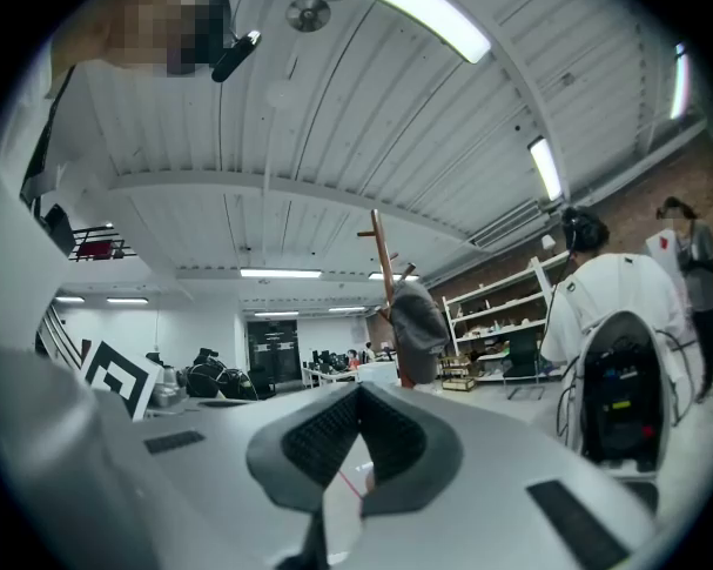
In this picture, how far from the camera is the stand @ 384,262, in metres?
roughly 0.54 metres
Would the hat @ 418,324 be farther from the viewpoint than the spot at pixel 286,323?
no
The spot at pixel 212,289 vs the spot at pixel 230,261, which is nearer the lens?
the spot at pixel 230,261
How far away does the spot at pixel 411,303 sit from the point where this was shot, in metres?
roughly 0.40 metres
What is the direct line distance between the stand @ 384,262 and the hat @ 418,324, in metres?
roughly 0.23 metres
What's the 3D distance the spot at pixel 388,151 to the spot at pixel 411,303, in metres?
roughly 1.66 metres
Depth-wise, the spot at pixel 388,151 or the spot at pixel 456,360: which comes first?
the spot at pixel 388,151
